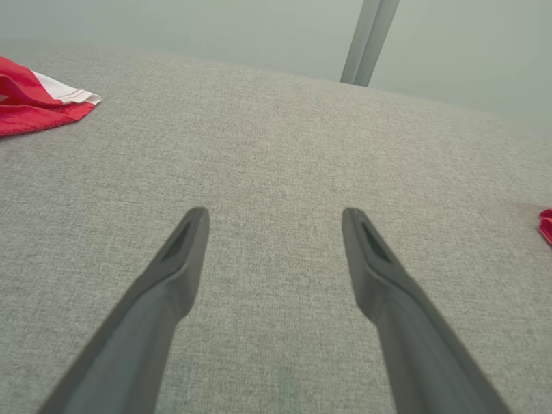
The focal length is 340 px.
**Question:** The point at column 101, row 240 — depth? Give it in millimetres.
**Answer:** 170 mm.

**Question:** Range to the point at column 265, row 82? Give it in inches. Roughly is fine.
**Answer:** 14 in.

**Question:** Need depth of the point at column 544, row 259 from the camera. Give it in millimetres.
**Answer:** 220 mm.

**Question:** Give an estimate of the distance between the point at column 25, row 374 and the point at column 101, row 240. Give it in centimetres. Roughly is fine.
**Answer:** 7 cm.

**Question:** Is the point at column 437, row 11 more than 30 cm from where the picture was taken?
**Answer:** Yep.

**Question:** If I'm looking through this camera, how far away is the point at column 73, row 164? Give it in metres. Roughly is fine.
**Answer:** 0.20 m.

